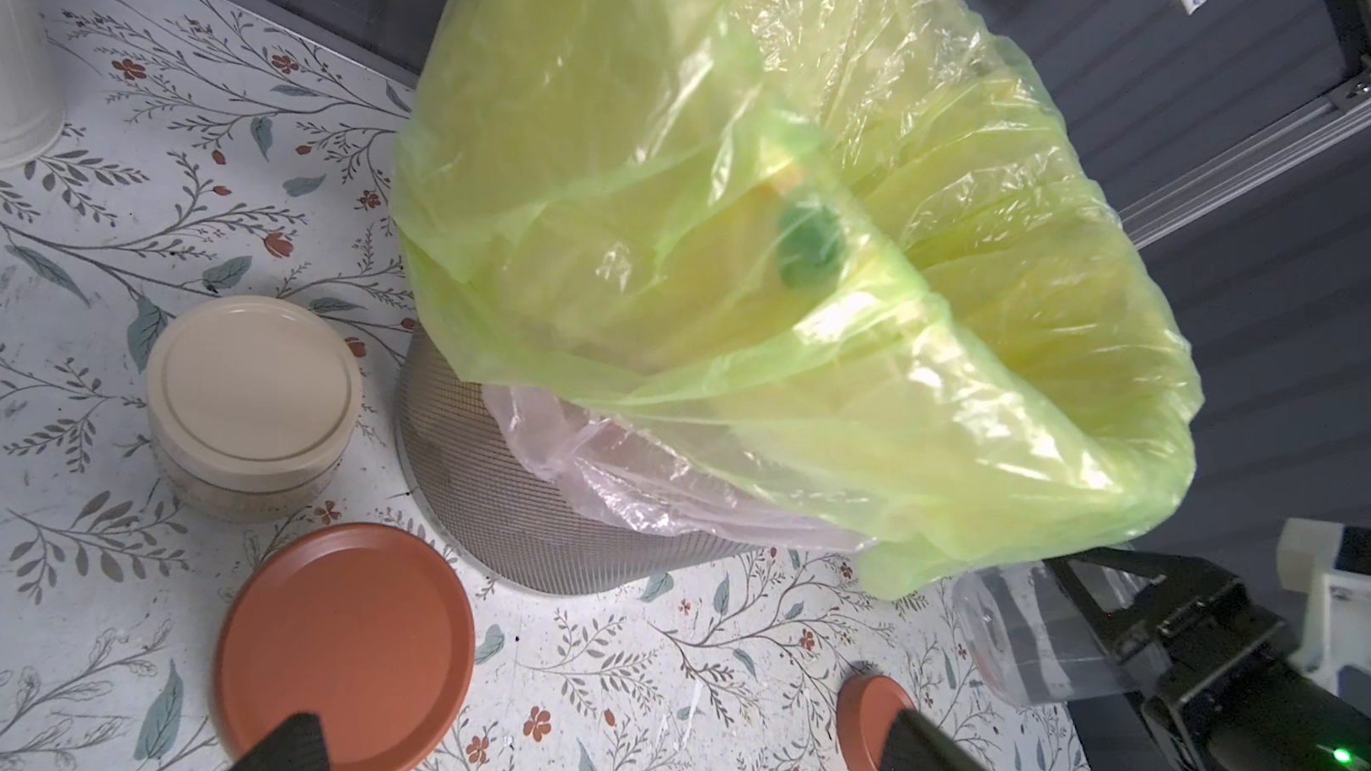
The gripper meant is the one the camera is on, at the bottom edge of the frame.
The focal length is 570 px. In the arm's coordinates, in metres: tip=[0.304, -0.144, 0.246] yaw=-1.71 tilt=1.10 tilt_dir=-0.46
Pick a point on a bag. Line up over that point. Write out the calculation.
Bag: pixel (756, 220)
Going straight down, the gripper lands at: (408, 759)
Offset right in the image ~ 0.007 m
Offset up in the image ~ 0.078 m
Image right, in the arm's axes = (cos(yaw), sin(yaw)) = (cos(-1.71), sin(-1.71)) = (-0.139, -0.990)
Image up, in the arm's axes = (-sin(yaw), cos(yaw)) = (0.990, -0.139)
Move = offset right * image right + offset up * image up = 0.007 * (-0.139, -0.990) + 0.078 * (0.990, -0.139) = (0.076, -0.018) m
New position = tip + move = (0.304, -0.144) + (0.076, -0.018) = (0.380, -0.162) m
Length of the move = sqrt(0.076**2 + (-0.018)**2) = 0.078 m
Lined up before moving (within 0.02 m)? 0.078 >= 0.02, so no
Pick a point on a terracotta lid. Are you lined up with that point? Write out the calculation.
Terracotta lid: pixel (346, 638)
Going straight down, the gripper lands at: (408, 759)
Offset right in the image ~ -0.026 m
Offset up in the image ~ 0.032 m
Image right, in the arm's axes = (cos(yaw), sin(yaw)) = (cos(-1.71), sin(-1.71)) = (-0.139, -0.990)
Image up, in the arm's axes = (-sin(yaw), cos(yaw)) = (0.990, -0.139)
Move = offset right * image right + offset up * image up = -0.026 * (-0.139, -0.990) + 0.032 * (0.990, -0.139) = (0.035, 0.021) m
New position = tip + move = (0.304, -0.144) + (0.035, 0.021) = (0.339, -0.123) m
Length of the move = sqrt(0.035**2 + 0.021**2) = 0.041 m
Lined up (within 0.02 m)? 0.041 >= 0.02, so no
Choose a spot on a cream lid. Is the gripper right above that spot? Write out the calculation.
Cream lid: pixel (250, 368)
Going straight down, the gripper lands at: (408, 759)
Offset right in the image ~ -0.079 m
Offset up in the image ~ 0.133 m
Image right, in the arm's axes = (cos(yaw), sin(yaw)) = (cos(-1.71), sin(-1.71)) = (-0.139, -0.990)
Image up, in the arm's axes = (-sin(yaw), cos(yaw)) = (0.990, -0.139)
Move = offset right * image right + offset up * image up = -0.079 * (-0.139, -0.990) + 0.133 * (0.990, -0.139) = (0.143, 0.060) m
New position = tip + move = (0.304, -0.144) + (0.143, 0.060) = (0.447, -0.084) m
Length of the move = sqrt(0.143**2 + 0.060**2) = 0.155 m
Lined up (within 0.02 m)? 0.155 >= 0.02, so no
